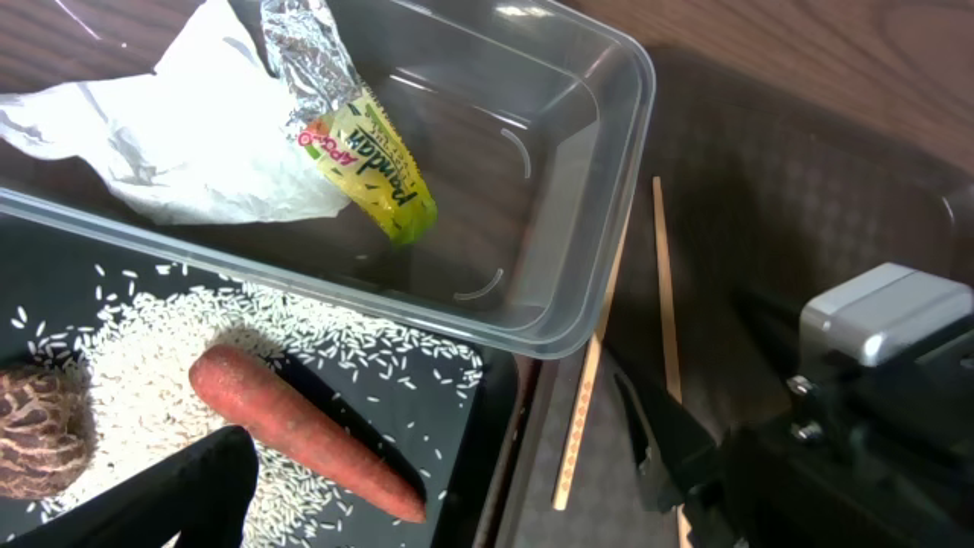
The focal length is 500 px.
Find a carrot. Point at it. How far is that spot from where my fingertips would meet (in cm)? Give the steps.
Where the fingertips would meet: at (486, 450), depth ≈ 9.5 cm
Carrot: at (254, 401), depth ≈ 22.1 cm
Forward = object depth - fingertip depth = 22.1 - 9.5 = 12.6 cm
Right of the fingertips ≈ -10.5 cm
Down from the fingertips ≈ 2.3 cm
Total distance = √(forward² + right² + down²) = √(12.6² + (-10.5)² + 2.3²) = 16.6 cm
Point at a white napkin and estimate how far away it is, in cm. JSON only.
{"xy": [174, 130], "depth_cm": 23.2}
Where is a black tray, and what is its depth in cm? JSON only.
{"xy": [49, 274], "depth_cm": 22.9}
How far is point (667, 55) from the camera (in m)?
0.30
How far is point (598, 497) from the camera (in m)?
0.28
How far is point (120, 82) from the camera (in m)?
0.23
